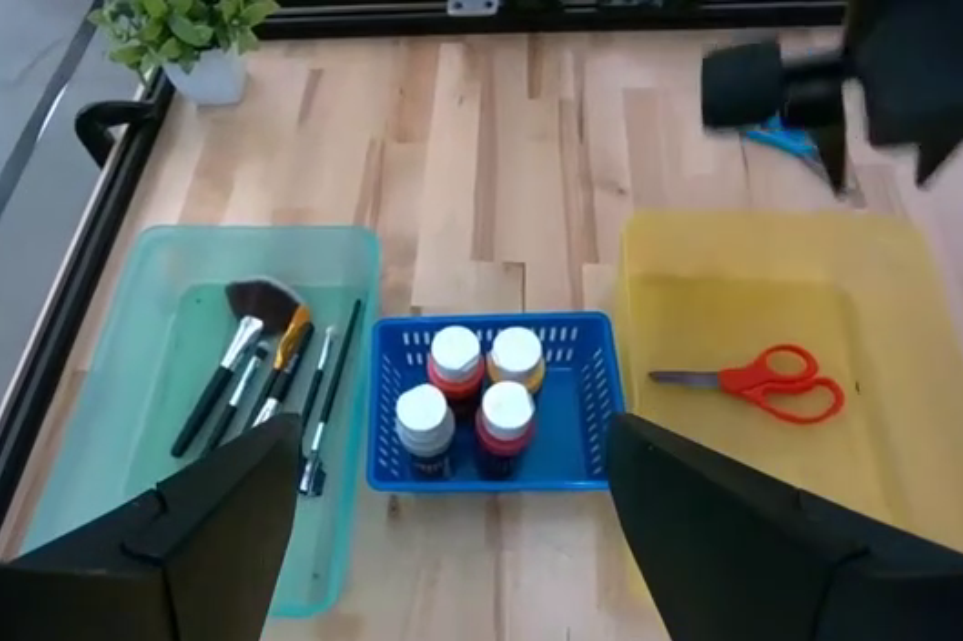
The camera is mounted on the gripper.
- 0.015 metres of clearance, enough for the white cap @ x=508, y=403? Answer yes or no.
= No
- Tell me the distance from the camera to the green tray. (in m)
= 0.475
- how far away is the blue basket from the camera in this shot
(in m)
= 0.411
